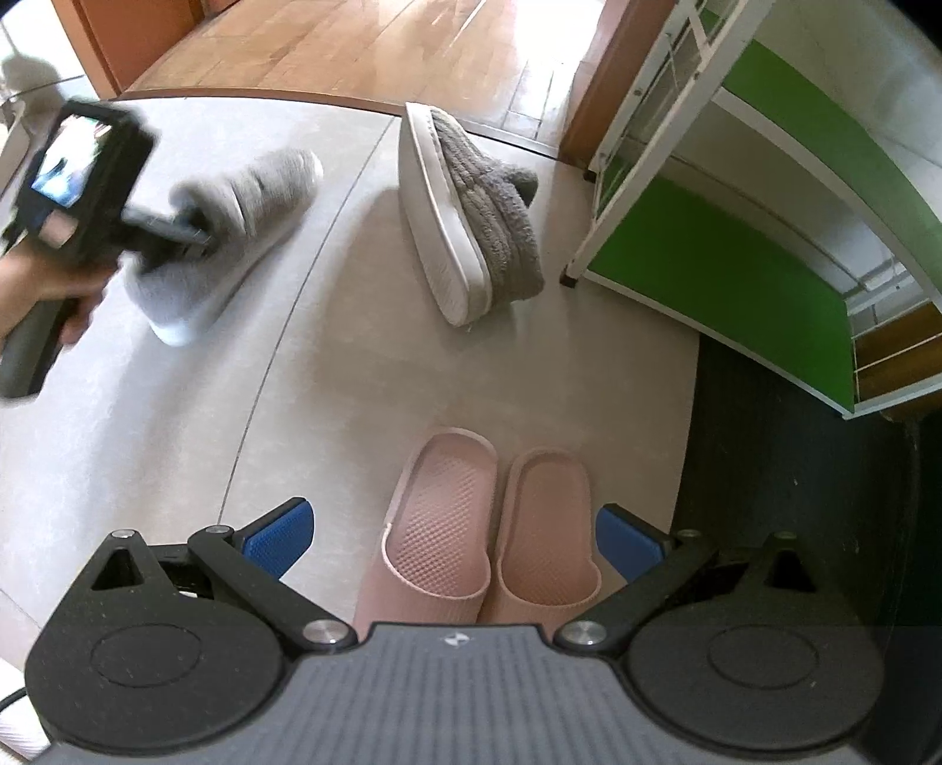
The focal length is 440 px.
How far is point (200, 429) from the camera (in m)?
0.383
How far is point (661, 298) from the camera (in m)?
0.435
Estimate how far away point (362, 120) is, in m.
0.484
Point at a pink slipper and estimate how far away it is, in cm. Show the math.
Pixel: (430, 566)
Edge pixels: (384, 524), (489, 561)
Apparent size = sqrt((489 - 384)**2 + (561 - 524)**2) = 111 px
Real size ~ 9.4 cm
Depth = focal length * real size / apparent size = 440 * 9.4 / 111 = 37.3 cm
